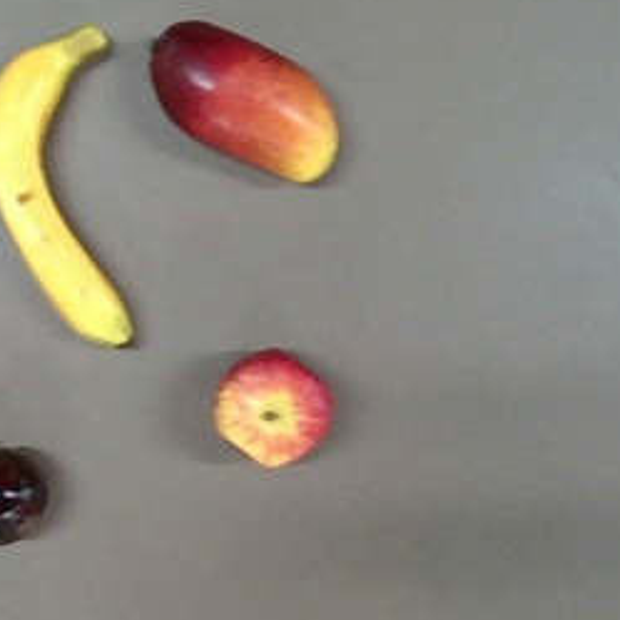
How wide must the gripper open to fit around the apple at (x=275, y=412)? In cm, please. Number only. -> 6.8
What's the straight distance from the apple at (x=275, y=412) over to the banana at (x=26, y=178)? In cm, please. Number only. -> 20.1
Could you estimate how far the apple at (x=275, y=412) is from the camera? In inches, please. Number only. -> 21.9
